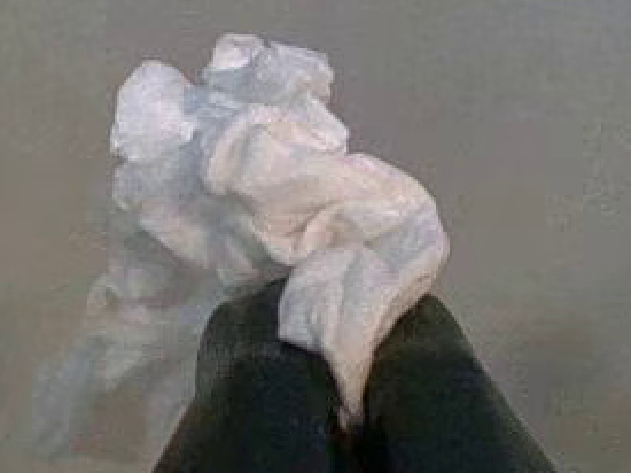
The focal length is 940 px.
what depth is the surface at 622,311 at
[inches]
Somewhere near 15.6 in.
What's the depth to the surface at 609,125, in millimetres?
It's 327 mm away.
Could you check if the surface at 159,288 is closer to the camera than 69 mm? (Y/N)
N
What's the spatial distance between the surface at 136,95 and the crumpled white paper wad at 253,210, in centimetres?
Just about 2.3 cm.
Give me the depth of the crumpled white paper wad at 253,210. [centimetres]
It's 9.2 cm away.
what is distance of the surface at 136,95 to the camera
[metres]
Maybe 0.104 m.
